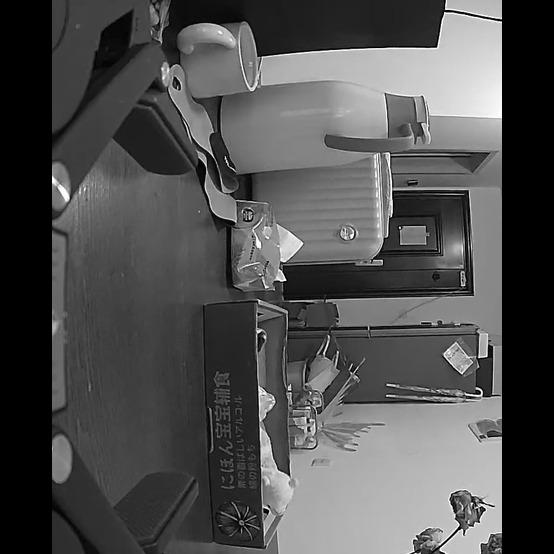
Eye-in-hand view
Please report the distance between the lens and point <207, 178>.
60.8 cm
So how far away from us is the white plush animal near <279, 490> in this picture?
58.5 cm
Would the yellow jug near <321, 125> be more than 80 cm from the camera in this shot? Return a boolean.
False
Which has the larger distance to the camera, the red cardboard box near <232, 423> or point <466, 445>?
Point <466, 445>
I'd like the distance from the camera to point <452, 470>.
189.4 cm
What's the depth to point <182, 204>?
52.9 cm
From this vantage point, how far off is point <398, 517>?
148.6 cm
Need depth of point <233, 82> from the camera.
52.9 cm
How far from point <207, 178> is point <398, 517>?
142.9 cm
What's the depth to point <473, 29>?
273.3 cm
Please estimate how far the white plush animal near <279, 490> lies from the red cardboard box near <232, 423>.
12.6 cm
